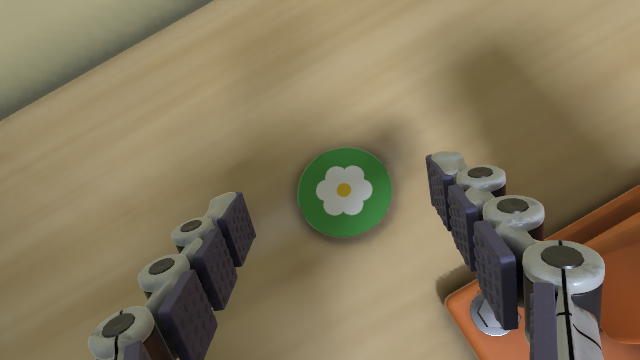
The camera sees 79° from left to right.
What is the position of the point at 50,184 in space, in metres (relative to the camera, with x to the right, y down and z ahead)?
(-0.191, 0.003, 0.275)

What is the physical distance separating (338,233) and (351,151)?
0.164 ft

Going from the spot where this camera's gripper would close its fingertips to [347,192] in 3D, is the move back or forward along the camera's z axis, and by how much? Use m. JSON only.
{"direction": "forward", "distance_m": 0.073}

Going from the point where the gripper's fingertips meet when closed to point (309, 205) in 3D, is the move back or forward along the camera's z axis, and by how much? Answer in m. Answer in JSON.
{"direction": "forward", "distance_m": 0.074}

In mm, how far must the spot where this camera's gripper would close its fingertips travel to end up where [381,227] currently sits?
77

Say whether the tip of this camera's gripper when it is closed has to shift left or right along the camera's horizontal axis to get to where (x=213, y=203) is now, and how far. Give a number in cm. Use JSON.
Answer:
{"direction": "left", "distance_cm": 4.9}

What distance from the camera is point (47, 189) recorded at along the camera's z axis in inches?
10.79

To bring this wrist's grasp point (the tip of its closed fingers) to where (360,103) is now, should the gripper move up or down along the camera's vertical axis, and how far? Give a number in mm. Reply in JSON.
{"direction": "up", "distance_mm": 62}

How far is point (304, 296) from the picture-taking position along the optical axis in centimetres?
21.4

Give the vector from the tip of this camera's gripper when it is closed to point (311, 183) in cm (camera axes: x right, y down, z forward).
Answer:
(-1.1, -1.1, 7.9)

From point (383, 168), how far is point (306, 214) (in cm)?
5.1

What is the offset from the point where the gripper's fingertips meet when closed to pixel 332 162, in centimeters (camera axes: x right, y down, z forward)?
(0.1, -2.3, 8.1)

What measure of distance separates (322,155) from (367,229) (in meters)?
0.05

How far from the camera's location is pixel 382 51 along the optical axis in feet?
0.86

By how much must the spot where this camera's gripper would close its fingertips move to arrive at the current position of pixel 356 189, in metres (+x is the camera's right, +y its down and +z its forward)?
(0.015, -0.008, 0.073)

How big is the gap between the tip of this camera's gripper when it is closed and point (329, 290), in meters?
0.08

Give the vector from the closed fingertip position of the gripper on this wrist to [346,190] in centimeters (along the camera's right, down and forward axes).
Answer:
(0.9, -0.7, 7.3)

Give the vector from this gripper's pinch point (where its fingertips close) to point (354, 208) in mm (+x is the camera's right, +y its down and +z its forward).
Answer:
(13, 3, 69)

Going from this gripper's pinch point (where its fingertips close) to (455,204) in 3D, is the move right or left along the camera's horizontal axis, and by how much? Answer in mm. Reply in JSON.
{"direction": "right", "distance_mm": 36}

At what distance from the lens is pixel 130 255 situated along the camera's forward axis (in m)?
0.24
